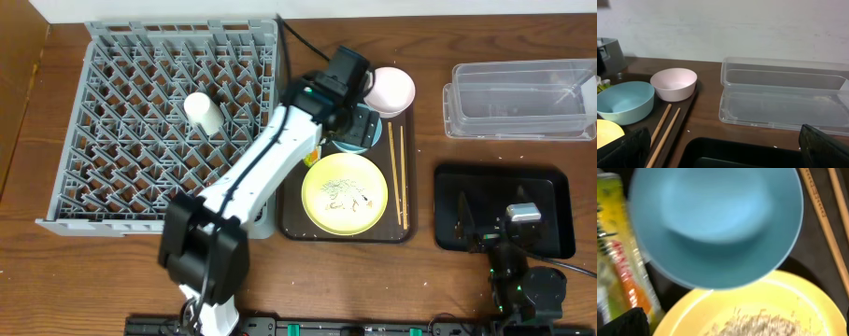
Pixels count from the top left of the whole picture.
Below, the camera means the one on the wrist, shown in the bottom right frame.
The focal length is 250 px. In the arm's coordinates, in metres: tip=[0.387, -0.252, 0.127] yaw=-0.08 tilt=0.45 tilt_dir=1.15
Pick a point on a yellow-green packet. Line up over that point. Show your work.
Yellow-green packet: pixel (602, 248)
Spot straight below the gripper: (723, 275)
Gap right in the picture ~ -0.087 m
Gap up in the picture ~ 0.018 m
Picture right, in the arm's axes = (cos(yaw), sin(yaw)) = (cos(-0.08), sin(-0.08)) = (0.997, -0.080)
Picture up, in the arm's axes = (-sin(yaw), cos(yaw)) = (0.080, 0.997)
Move = gap right * picture right + gap up * picture up = -0.087 * (0.997, -0.080) + 0.018 * (0.080, 0.997) = (-0.085, 0.025) m
Target = tip + move = (0.387, -0.252) + (-0.085, 0.025) = (0.302, -0.227) m
Length of the move = sqrt((-0.085)**2 + 0.025**2) = 0.089 m
Lined up before the move (within 0.02 m)? 0.089 >= 0.02, so no
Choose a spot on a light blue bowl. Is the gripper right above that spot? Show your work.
Light blue bowl: pixel (716, 203)
Spot straight below the gripper: (723, 275)
Gap right in the picture ~ -0.004 m
Gap up in the picture ~ 0.054 m
Picture right, in the arm's axes = (cos(yaw), sin(yaw)) = (cos(-0.08), sin(-0.08)) = (0.997, -0.080)
Picture up, in the arm's axes = (-sin(yaw), cos(yaw)) = (0.080, 0.997)
Move = gap right * picture right + gap up * picture up = -0.004 * (0.997, -0.080) + 0.054 * (0.080, 0.997) = (0.000, 0.054) m
Target = tip + move = (0.387, -0.252) + (0.000, 0.054) = (0.387, -0.198) m
Length of the move = sqrt(0.000**2 + 0.054**2) = 0.054 m
Lined up (within 0.02 m)? 0.054 >= 0.02, so no
